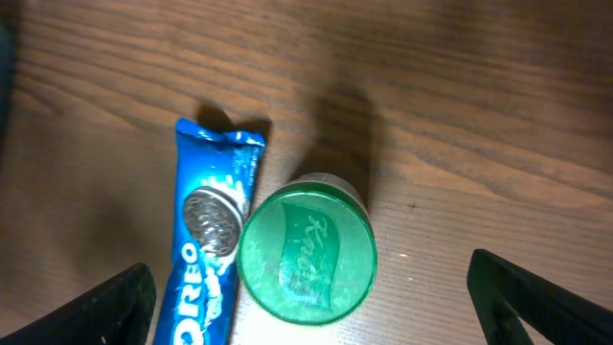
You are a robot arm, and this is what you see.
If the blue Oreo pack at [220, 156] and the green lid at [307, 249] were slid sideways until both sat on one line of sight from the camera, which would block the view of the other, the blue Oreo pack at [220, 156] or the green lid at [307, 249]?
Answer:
The green lid.
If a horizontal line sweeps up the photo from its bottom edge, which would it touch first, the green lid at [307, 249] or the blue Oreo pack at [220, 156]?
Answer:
The green lid.
